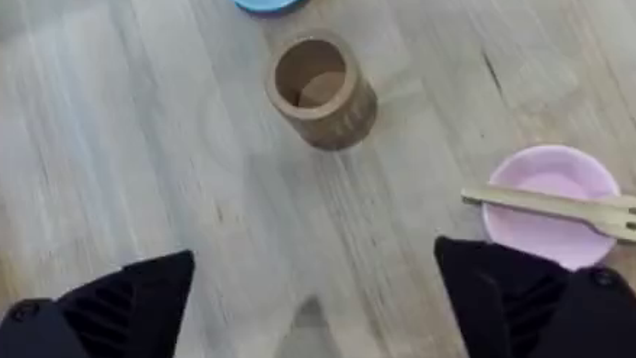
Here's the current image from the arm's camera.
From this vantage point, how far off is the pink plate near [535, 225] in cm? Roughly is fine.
33 cm.
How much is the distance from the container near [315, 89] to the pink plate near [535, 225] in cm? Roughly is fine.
The distance is about 17 cm.
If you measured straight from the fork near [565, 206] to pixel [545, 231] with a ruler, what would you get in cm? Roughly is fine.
Around 2 cm, point to point.
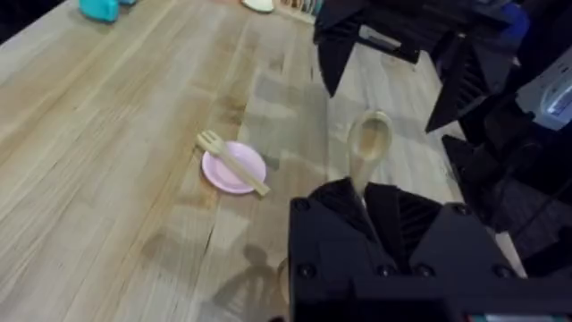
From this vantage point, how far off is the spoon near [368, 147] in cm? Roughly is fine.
20 cm.
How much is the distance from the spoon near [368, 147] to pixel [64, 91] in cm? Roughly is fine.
The distance is about 38 cm.
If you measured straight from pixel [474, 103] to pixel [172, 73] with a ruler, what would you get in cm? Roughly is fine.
Around 40 cm, point to point.
